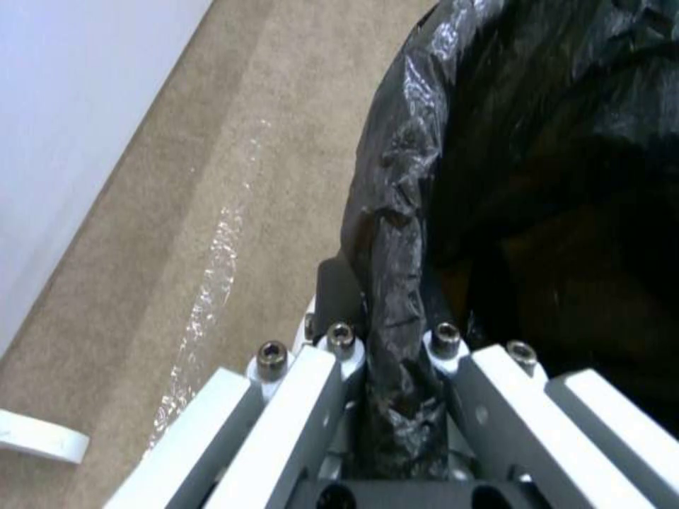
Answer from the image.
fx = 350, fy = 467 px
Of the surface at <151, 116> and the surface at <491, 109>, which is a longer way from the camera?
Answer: the surface at <151, 116>
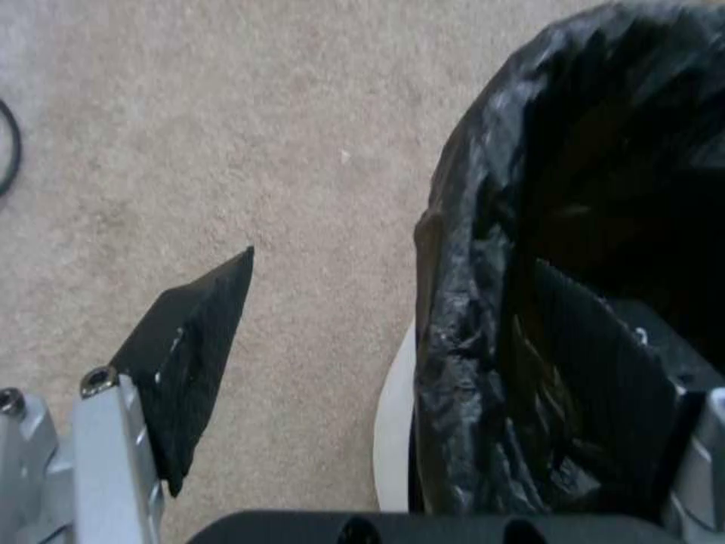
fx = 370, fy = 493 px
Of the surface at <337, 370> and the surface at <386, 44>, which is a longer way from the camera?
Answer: the surface at <386, 44>
